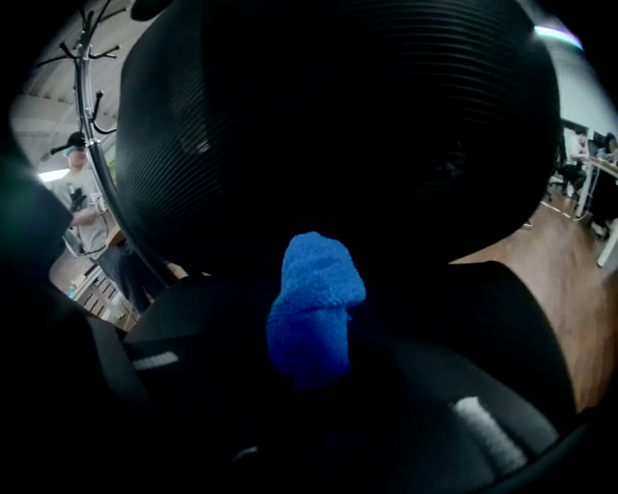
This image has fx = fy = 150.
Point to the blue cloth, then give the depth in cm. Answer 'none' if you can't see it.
(315, 301), 7.1 cm
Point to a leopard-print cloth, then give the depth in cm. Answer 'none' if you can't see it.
none
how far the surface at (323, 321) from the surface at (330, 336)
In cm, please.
Roughly 0.9 cm
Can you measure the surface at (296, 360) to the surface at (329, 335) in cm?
Roughly 2.2 cm
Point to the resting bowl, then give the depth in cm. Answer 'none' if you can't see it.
none
